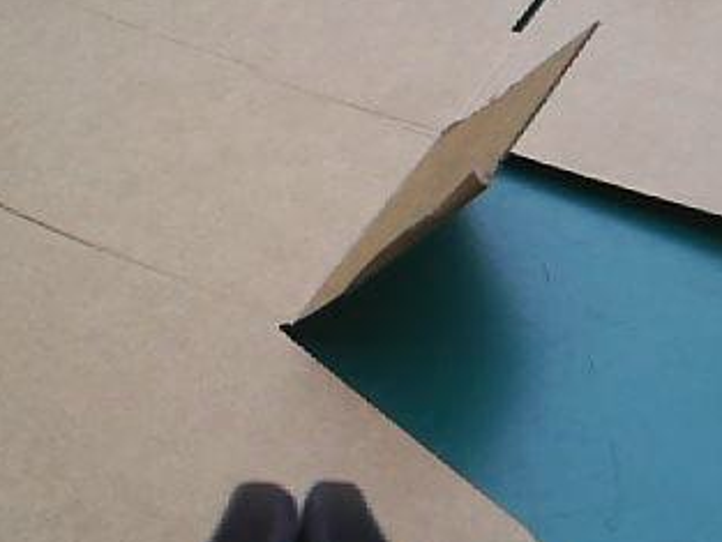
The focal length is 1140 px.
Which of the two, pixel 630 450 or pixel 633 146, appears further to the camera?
pixel 633 146

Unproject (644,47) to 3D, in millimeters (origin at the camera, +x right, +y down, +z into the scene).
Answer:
(101, -80, 417)

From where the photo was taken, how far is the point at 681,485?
0.979 ft

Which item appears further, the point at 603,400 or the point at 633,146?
the point at 633,146

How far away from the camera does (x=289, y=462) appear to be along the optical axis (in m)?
0.298

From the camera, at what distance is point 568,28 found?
424mm

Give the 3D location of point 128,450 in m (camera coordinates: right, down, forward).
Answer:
(-0.062, 0.048, 0.299)

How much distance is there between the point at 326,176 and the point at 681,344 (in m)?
0.121

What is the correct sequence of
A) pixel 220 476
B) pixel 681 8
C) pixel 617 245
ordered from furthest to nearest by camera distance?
pixel 681 8, pixel 617 245, pixel 220 476

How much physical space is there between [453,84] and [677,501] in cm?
17.1

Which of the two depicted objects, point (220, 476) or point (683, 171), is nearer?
point (220, 476)

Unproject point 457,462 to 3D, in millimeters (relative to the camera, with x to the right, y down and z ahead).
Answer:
(25, 50, 301)

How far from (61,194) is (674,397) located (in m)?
0.197

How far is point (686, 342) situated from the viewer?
32.9cm

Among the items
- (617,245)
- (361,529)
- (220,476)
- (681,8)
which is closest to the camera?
(361,529)

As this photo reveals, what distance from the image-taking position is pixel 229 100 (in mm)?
396

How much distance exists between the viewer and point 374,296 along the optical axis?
0.338 meters

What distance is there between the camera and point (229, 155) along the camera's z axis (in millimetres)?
377

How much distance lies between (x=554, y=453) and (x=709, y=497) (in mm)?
39

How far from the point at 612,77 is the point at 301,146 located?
113 mm

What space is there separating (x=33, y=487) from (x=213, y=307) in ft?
0.244

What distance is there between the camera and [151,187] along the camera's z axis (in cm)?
36.6

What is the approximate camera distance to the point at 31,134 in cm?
38.2
